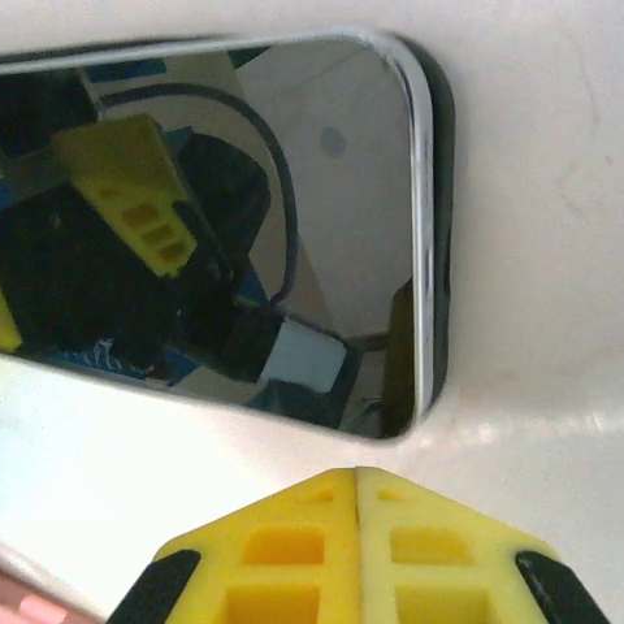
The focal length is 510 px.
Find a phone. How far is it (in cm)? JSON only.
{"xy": [199, 217], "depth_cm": 10.8}
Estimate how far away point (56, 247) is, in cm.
12.8
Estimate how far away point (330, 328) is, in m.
0.105
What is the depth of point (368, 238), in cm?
9.4
